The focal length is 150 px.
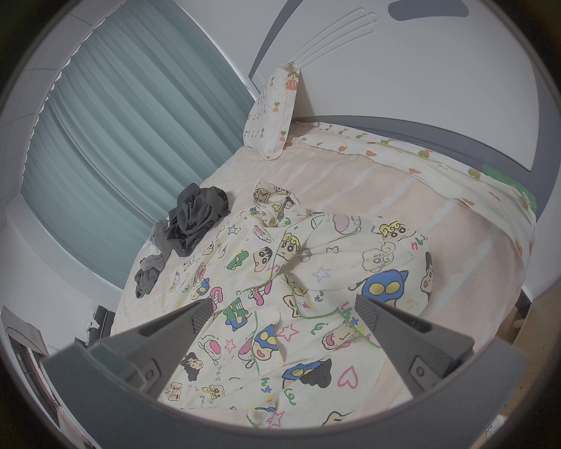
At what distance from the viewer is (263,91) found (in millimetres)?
643

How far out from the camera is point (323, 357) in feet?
0.393

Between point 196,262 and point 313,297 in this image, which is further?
point 196,262

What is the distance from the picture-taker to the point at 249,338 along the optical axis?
0.176 metres

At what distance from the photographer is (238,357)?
157 mm

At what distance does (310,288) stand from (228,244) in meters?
0.234

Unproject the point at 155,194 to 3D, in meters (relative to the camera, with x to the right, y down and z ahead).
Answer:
(-1.324, -0.322, 1.302)

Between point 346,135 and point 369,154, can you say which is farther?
point 346,135

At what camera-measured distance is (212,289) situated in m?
0.278

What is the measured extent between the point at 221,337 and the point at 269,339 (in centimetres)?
10.7

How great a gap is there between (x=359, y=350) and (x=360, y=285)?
6.7 cm

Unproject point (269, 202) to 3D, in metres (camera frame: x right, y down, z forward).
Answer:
(-0.024, -0.052, 0.344)

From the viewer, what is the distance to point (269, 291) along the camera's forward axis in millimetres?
204

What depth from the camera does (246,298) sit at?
0.214m

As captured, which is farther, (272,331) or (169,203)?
(169,203)

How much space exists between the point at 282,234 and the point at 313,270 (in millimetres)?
78

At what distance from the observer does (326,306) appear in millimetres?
154

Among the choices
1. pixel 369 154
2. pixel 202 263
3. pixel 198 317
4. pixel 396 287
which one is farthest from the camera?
pixel 202 263

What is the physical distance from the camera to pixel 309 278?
7.84 inches

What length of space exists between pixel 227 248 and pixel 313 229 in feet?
0.666

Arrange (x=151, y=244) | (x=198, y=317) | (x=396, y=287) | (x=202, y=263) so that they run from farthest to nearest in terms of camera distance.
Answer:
(x=151, y=244), (x=202, y=263), (x=396, y=287), (x=198, y=317)

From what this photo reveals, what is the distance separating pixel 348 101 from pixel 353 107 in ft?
0.086

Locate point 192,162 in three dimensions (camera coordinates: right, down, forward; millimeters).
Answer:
(-875, -613, 1311)
